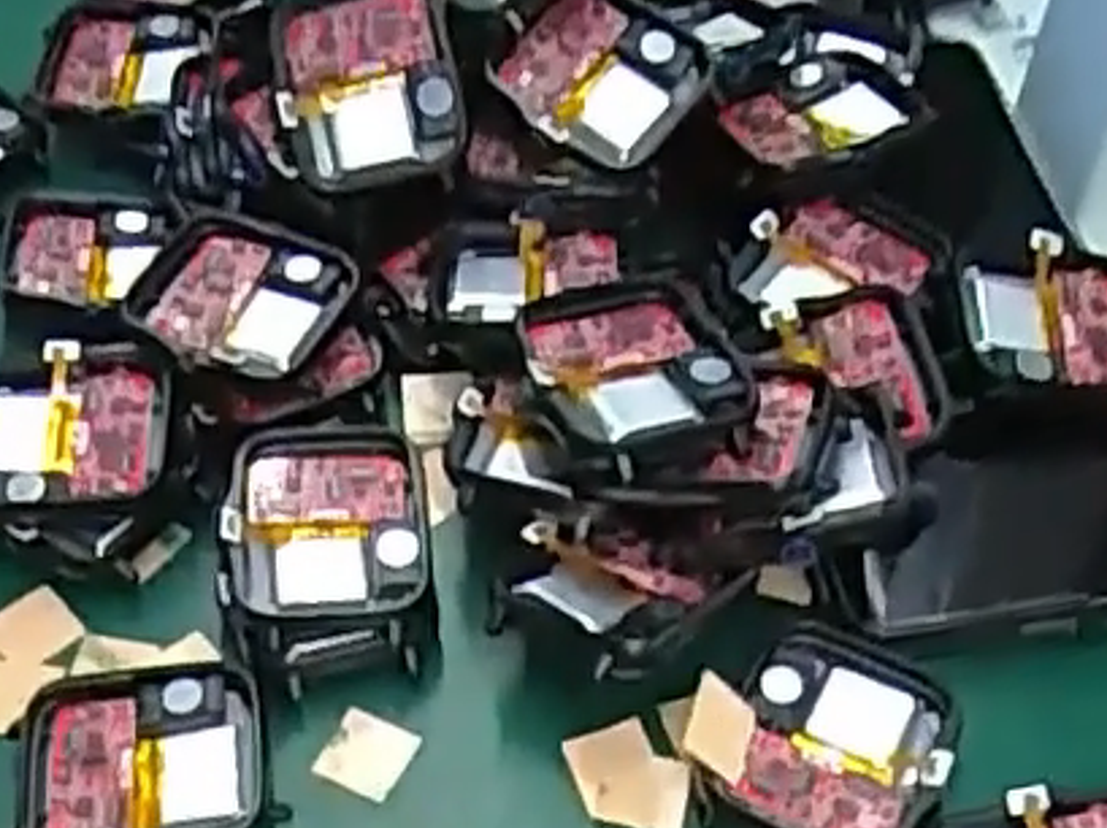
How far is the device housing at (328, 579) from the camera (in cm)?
30.8
